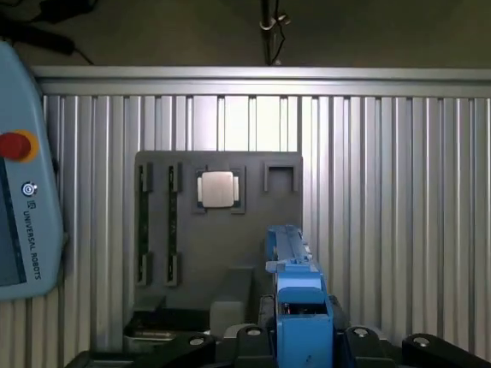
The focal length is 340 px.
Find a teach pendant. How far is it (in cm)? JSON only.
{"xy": [24, 213], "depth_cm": 38.0}
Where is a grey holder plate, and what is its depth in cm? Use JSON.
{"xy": [216, 239], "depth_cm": 40.9}
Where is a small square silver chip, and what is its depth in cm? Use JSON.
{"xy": [218, 189], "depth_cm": 39.6}
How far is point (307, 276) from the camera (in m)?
0.120
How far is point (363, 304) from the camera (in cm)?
41.9
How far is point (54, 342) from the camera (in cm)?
41.0
